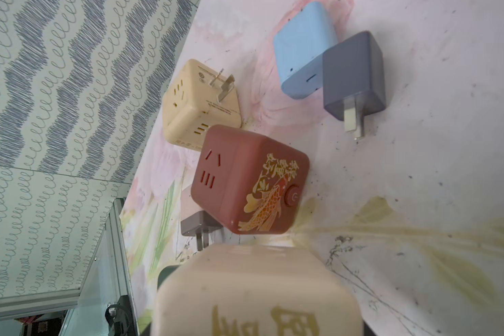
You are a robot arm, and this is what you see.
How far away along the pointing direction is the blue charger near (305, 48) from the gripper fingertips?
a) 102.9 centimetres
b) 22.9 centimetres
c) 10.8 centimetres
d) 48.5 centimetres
c)
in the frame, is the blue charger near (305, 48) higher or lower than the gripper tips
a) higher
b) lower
a)
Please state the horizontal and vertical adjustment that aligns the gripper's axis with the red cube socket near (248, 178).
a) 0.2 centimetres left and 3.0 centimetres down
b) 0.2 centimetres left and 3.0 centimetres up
b)
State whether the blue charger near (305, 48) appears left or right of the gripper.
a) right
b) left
a)
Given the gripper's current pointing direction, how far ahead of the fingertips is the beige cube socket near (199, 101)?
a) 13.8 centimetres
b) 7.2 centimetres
a)
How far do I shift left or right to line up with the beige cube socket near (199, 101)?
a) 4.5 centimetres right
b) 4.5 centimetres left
b)
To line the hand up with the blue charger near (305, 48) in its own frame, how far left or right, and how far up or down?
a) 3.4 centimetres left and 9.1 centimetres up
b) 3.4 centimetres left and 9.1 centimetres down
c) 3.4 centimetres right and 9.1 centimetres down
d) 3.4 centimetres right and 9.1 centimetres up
d)
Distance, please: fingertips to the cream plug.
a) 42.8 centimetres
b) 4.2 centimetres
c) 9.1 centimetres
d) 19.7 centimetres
b)
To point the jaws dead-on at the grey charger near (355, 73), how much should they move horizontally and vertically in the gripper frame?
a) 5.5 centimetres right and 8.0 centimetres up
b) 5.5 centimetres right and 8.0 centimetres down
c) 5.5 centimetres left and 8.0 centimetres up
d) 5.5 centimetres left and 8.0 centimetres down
a)
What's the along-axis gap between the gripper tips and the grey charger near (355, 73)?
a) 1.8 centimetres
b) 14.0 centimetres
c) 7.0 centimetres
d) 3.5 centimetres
c)
